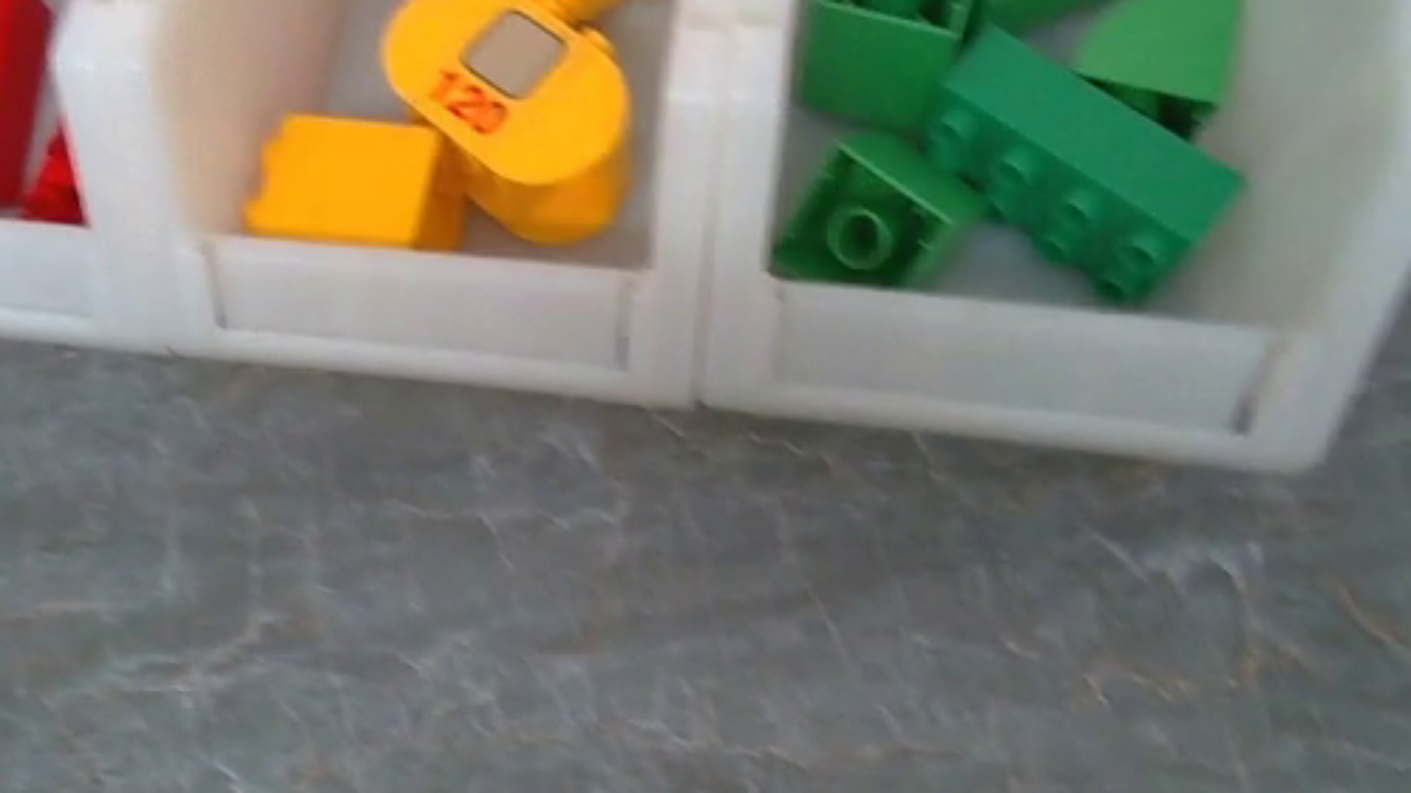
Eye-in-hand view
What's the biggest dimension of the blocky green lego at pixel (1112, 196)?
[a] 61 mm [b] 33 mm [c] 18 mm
a
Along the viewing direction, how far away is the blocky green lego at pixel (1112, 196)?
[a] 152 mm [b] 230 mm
b
